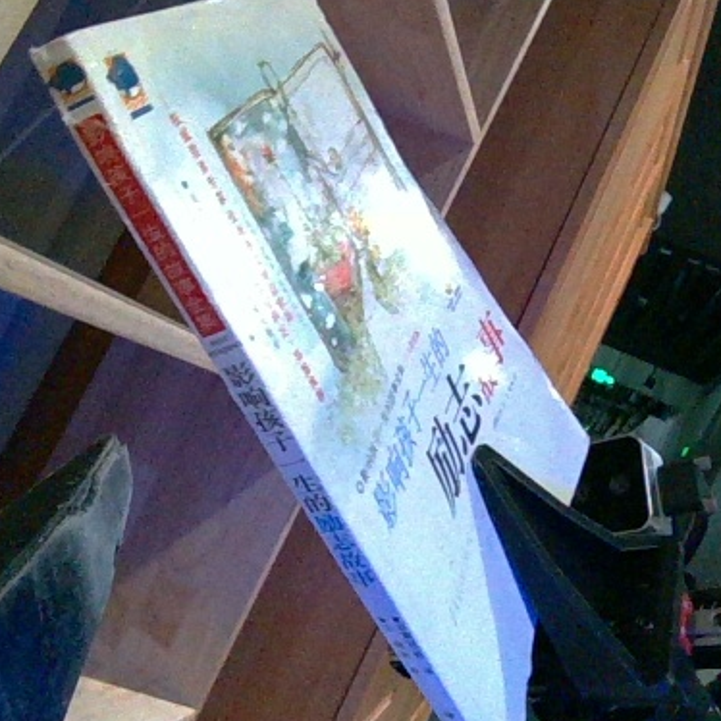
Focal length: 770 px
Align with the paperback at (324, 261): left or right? left
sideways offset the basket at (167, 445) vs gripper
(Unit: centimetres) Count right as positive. No basket visible.
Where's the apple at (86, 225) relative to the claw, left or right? Not found.
